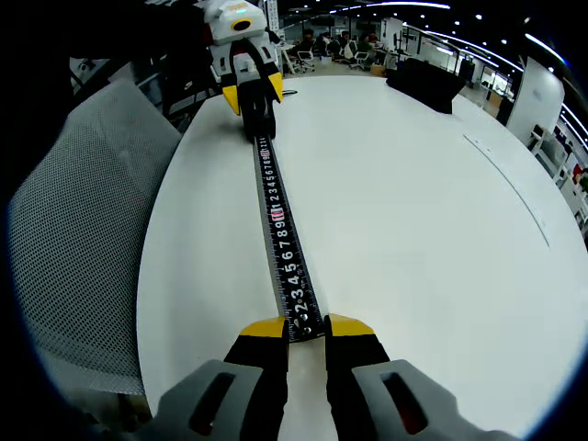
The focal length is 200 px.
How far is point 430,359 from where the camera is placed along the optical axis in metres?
0.10

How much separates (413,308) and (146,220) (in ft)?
1.06

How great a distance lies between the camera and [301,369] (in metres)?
0.11

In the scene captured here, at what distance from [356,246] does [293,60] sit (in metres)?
4.75

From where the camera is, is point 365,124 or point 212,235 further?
point 365,124

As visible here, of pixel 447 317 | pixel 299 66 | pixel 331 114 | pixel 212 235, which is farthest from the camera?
pixel 299 66

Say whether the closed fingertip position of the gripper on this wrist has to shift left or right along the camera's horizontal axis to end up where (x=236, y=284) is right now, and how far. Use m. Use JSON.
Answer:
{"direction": "left", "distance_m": 0.056}

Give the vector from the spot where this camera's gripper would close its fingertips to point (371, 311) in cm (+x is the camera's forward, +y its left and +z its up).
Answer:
(0.1, -4.7, -0.1)

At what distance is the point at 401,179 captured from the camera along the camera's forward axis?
0.20m

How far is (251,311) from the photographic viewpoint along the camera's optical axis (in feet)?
0.43

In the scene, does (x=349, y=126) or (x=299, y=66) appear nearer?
(x=349, y=126)

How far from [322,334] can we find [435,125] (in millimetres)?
436

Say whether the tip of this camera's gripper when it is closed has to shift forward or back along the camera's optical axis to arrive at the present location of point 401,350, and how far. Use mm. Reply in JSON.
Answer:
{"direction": "back", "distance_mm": 19}

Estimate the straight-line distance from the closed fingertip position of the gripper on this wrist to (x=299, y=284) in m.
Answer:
0.02

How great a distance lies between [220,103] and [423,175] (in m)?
0.50

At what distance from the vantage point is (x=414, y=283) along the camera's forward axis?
0.14 m

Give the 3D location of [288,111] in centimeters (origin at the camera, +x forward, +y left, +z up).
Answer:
(32.2, 2.4, 21.5)

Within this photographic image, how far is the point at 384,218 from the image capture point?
173mm

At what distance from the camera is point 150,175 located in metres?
0.23

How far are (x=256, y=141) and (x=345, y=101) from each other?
247mm

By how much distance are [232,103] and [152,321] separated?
0.920 feet

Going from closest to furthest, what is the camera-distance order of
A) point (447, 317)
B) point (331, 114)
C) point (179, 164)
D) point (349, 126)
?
point (447, 317), point (179, 164), point (349, 126), point (331, 114)

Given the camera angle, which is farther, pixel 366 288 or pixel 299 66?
pixel 299 66

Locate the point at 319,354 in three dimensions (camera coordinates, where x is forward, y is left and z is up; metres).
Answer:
(0.111, -0.012, -0.087)

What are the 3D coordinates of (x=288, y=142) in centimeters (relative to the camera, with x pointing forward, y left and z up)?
(25.2, 1.8, 11.5)

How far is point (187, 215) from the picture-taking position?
189 mm

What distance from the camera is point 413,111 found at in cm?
33.7
